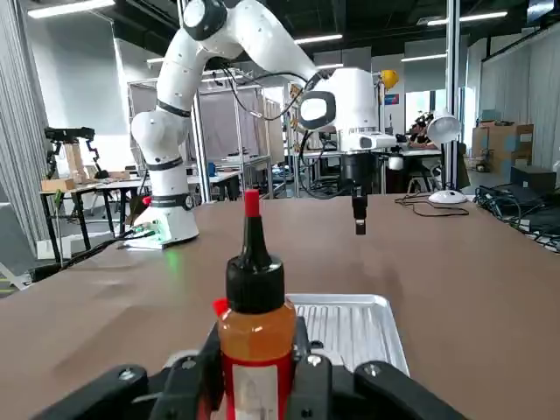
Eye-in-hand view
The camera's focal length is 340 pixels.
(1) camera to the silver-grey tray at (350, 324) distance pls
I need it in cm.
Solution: Looks like 53.1 cm.
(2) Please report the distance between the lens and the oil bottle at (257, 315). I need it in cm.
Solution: 11.6 cm or so.
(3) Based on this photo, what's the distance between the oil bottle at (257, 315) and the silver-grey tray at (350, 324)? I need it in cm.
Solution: That's roughly 45.4 cm.
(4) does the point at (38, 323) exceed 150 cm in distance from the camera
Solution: Nope
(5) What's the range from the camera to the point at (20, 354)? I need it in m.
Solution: Somewhere near 0.520 m.
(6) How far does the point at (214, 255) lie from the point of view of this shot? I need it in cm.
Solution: Depth: 91.0 cm.
